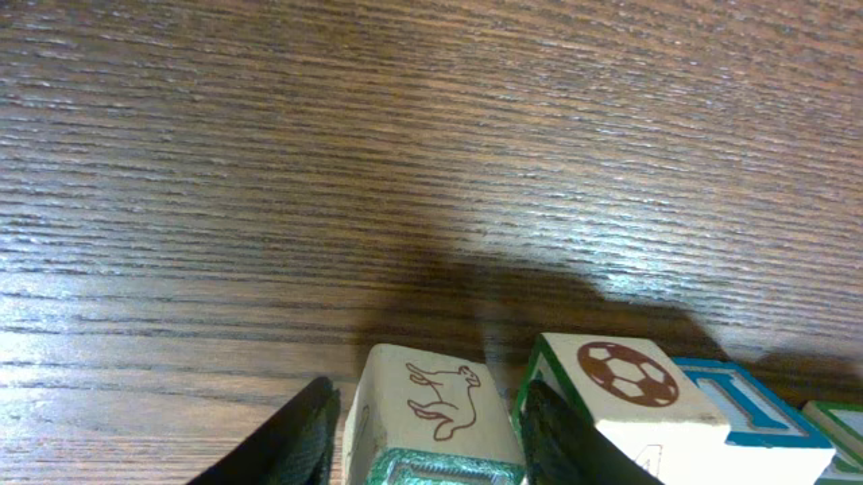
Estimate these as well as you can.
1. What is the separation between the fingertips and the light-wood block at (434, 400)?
0.8 cm
